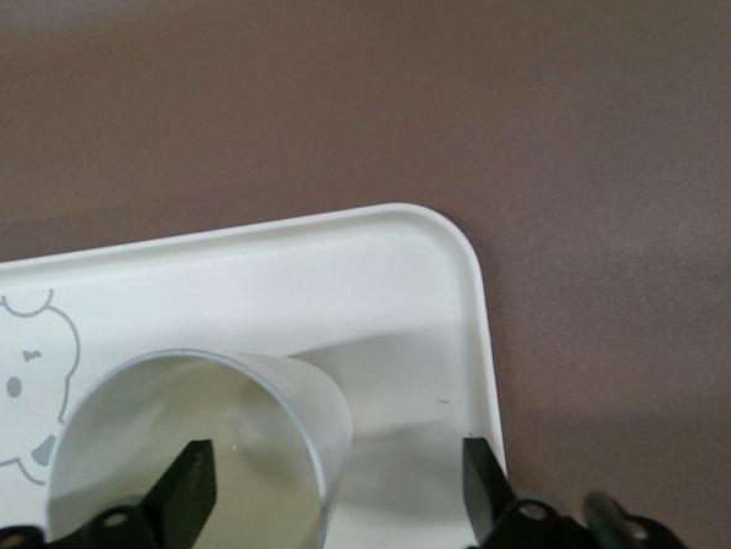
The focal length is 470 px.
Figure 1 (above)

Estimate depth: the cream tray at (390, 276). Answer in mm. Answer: 195
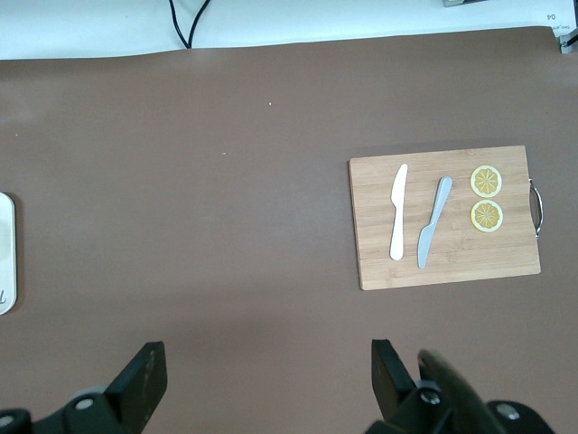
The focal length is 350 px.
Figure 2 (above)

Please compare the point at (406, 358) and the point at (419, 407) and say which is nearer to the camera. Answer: point at (419, 407)
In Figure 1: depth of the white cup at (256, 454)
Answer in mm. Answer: 200
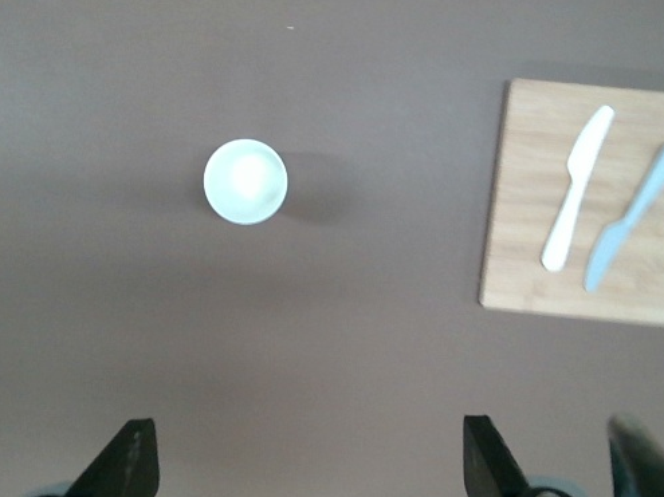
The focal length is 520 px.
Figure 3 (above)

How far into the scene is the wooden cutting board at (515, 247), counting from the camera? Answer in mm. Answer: 538
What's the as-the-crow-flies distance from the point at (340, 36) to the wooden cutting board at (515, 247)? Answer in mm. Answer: 282
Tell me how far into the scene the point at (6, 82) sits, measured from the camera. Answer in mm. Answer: 542
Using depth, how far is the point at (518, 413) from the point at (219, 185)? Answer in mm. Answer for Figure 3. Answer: 412
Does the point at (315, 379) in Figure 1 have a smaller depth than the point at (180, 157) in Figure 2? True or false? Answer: True.
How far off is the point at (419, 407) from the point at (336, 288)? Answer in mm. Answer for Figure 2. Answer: 538
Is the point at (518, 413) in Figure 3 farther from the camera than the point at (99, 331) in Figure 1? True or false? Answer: True.
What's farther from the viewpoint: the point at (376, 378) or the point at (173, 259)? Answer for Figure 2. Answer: point at (173, 259)
